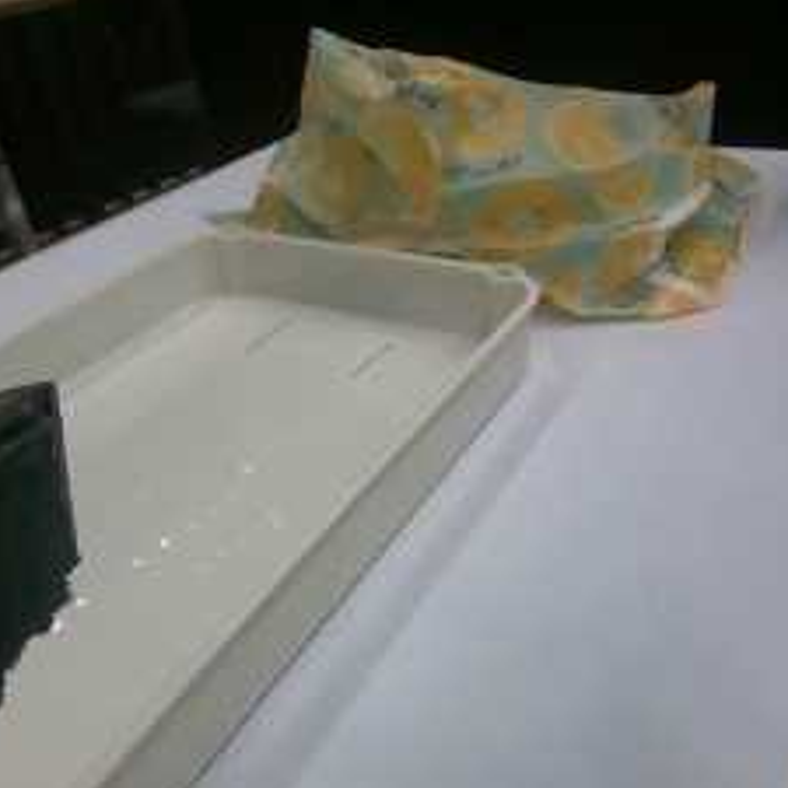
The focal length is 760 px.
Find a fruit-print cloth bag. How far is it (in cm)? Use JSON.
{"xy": [446, 159], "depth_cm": 35.0}
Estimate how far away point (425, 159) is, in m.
0.353
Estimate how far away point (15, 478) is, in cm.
7.9
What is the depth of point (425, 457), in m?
0.265
